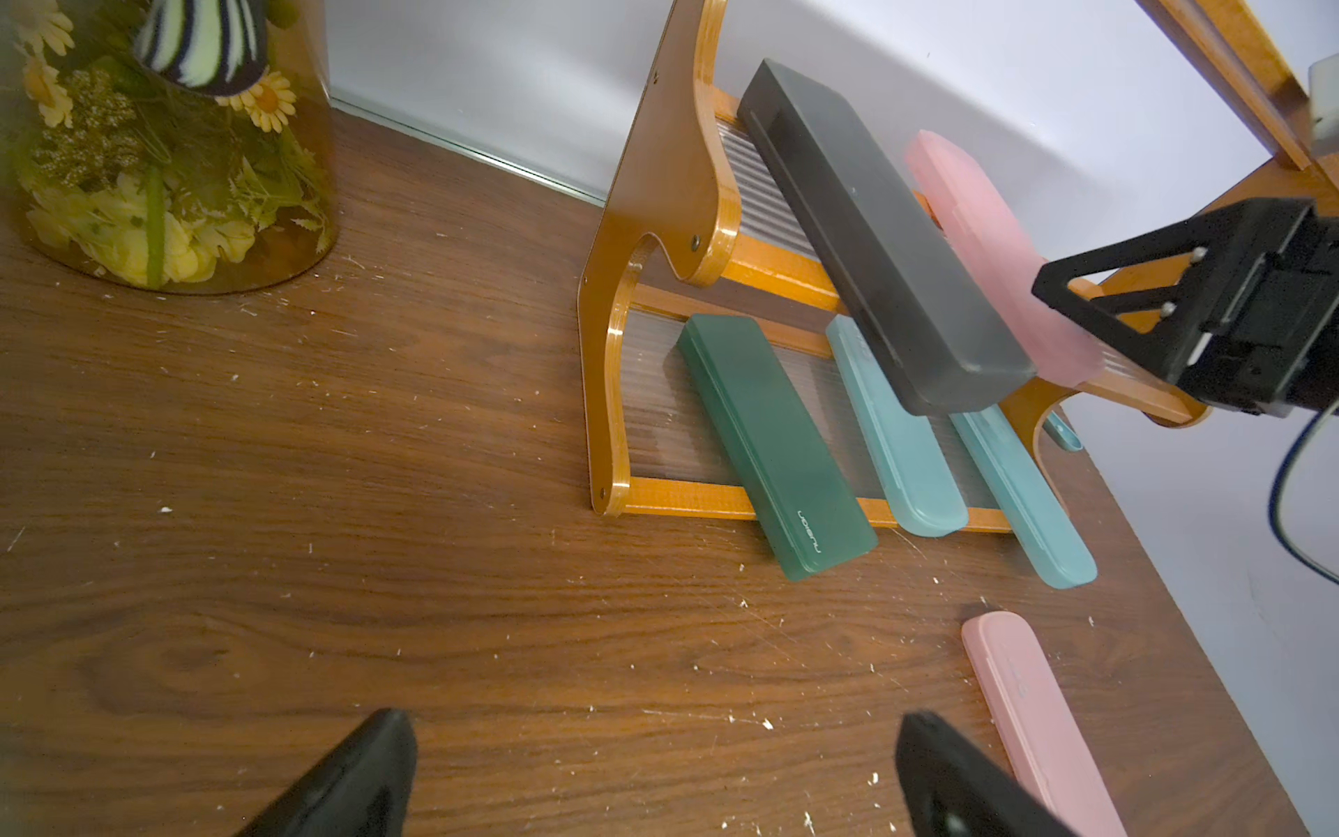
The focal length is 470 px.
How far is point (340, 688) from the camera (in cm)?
20.3
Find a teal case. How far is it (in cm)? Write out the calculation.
Location: (811, 515)
Edge pixels: (702, 314), (835, 564)
Span in the image = sqrt((835 - 702)^2 + (564 - 314)^2) = 283 px
Actual span ≈ 19.2 cm
Depth = focal length * actual span / span in the image = 470 * 19.2 / 283 = 31.9 cm
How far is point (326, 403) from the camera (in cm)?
25.7
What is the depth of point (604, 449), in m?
0.28
